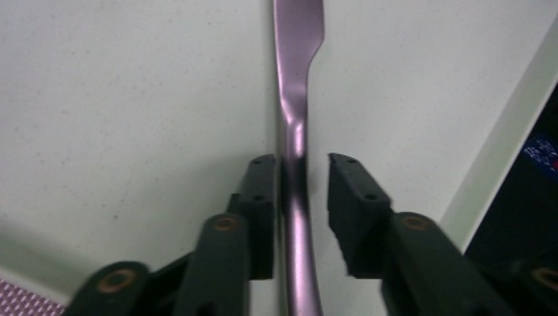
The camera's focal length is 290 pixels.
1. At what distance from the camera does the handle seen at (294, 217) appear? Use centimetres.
9.8 cm.
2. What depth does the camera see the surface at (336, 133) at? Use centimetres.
12.4 cm.
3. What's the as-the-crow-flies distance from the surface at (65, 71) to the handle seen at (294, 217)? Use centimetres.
8.7 cm.
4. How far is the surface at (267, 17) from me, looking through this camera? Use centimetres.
10.1 cm.
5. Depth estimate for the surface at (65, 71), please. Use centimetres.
8.9 cm.
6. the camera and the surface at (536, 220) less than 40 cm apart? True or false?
True.
